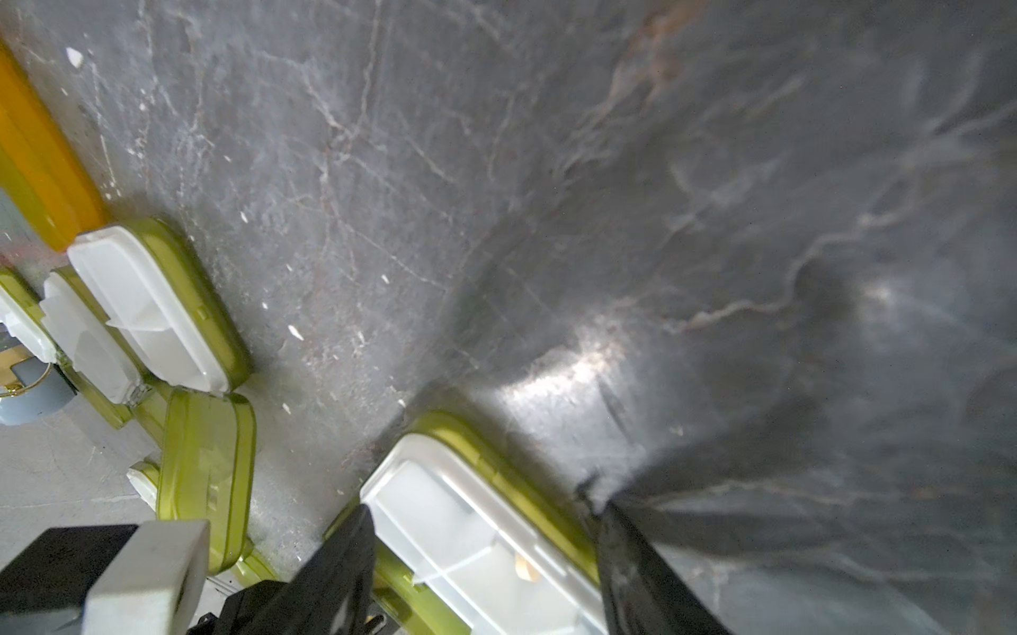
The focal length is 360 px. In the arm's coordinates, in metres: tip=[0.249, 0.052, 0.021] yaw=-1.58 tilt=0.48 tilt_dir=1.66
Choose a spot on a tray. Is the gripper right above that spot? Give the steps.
Tray: at (457, 528)
Spot straight below the gripper: (495, 516)
Gap right in the image ≈ -0.014 m
Gap up in the image ≈ -0.017 m
Image right, in the arm's axes = (cos(yaw), sin(yaw)) = (cos(-1.58), sin(-1.58)) = (-0.009, -1.000)
Image up, in the arm's axes = (-sin(yaw), cos(yaw)) = (1.000, -0.009)
Move = gap right × image right + gap up × image up = -0.014 × (-0.009, -1.000) + (-0.017) × (1.000, -0.009) = (-0.017, 0.014) m
Target = tip + move = (0.249, 0.052) + (-0.017, 0.014) = (0.232, 0.066) m
Length of the move = √((-0.017)² + 0.014²) = 0.022 m
Lined up (within 0.02 m)? 0.022 ≥ 0.02, so no
